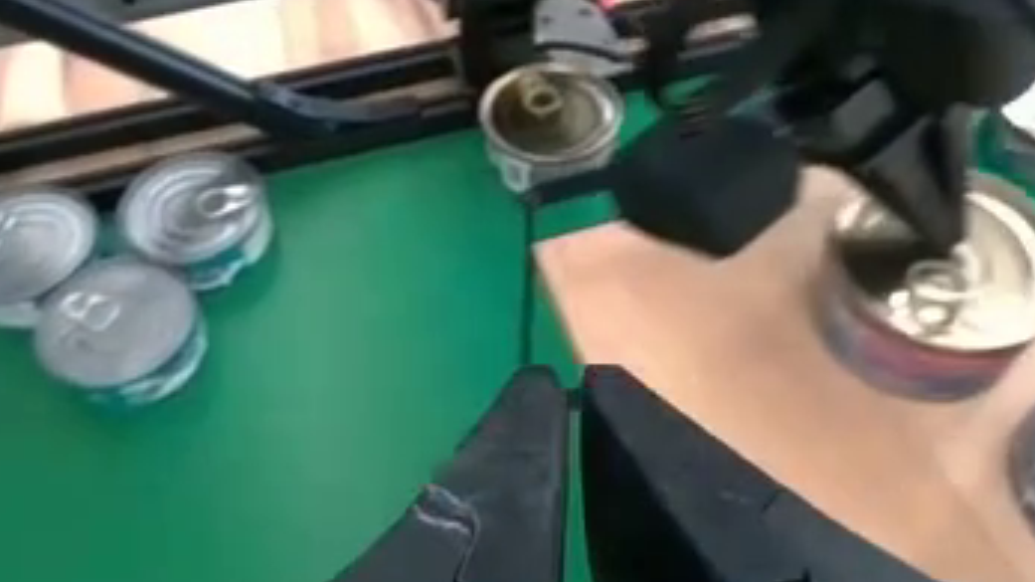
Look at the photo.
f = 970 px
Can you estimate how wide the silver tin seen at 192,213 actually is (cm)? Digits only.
9
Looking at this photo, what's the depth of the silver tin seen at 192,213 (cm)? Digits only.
59
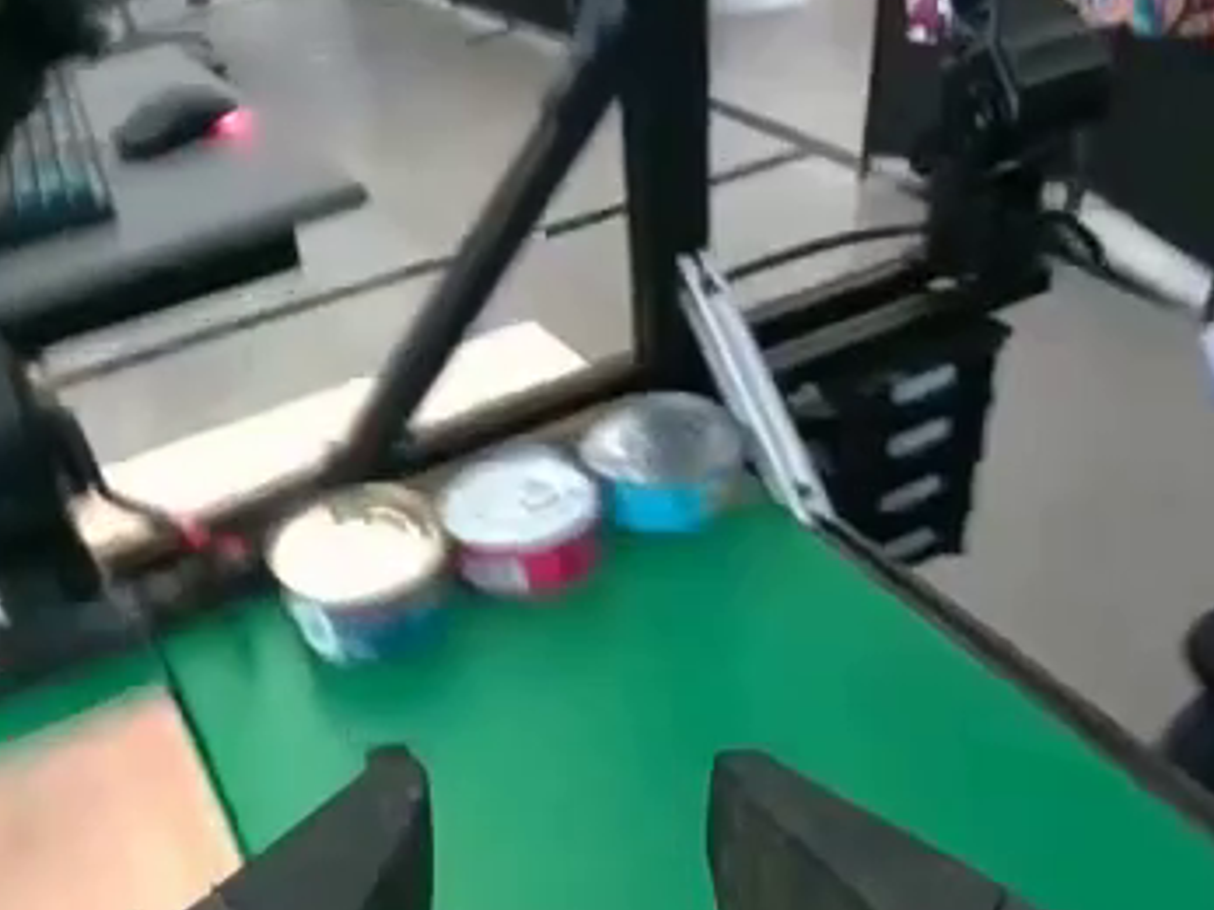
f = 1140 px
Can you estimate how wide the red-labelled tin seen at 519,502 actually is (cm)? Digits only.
8
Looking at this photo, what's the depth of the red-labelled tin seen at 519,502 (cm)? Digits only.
57
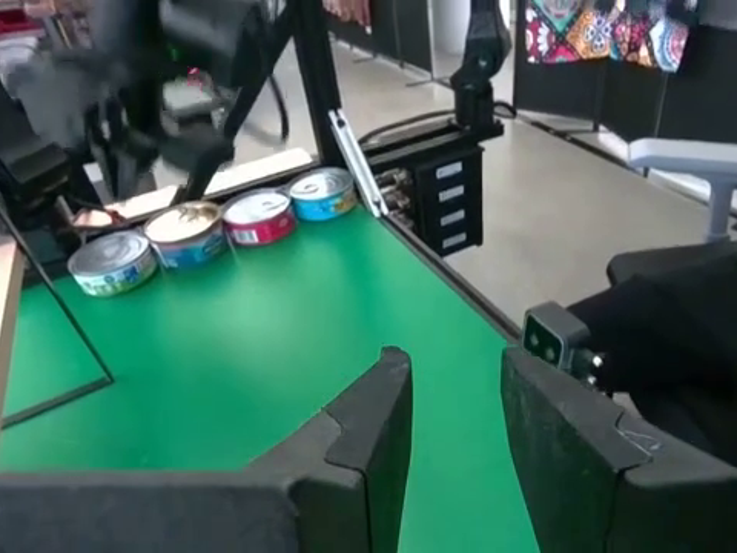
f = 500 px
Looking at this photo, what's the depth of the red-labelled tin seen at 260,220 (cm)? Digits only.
58
